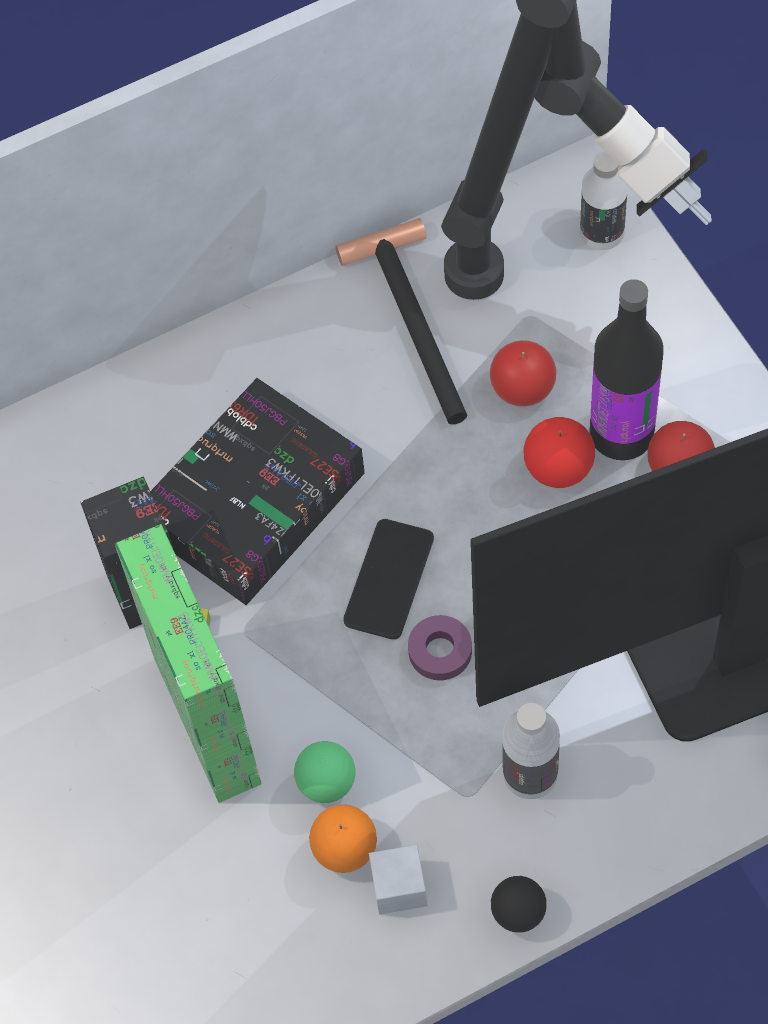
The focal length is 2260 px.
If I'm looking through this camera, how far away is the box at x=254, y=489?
approx. 2.58 metres
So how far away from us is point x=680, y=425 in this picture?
approx. 2.58 metres
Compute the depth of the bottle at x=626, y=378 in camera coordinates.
approx. 2.48 metres
